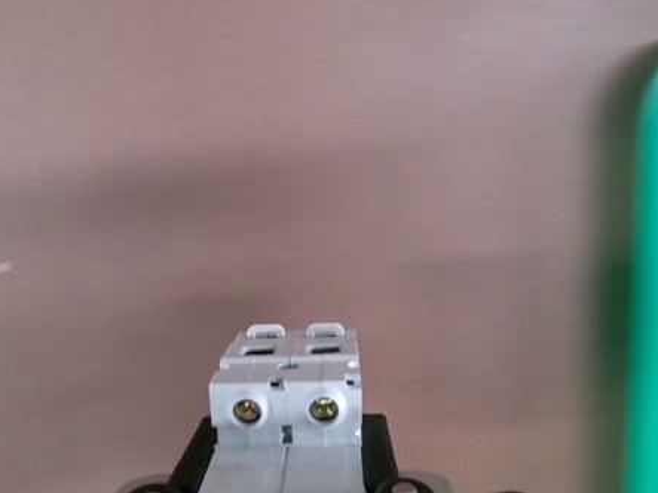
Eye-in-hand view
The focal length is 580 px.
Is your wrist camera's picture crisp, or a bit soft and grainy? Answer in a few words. A bit soft and grainy
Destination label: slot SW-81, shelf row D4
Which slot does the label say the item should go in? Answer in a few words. Slot SW-81
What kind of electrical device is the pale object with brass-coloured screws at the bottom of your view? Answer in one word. Breaker
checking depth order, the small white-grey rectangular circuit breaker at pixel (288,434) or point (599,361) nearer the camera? The small white-grey rectangular circuit breaker at pixel (288,434) is nearer.
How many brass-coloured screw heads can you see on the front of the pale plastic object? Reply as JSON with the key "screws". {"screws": 2}
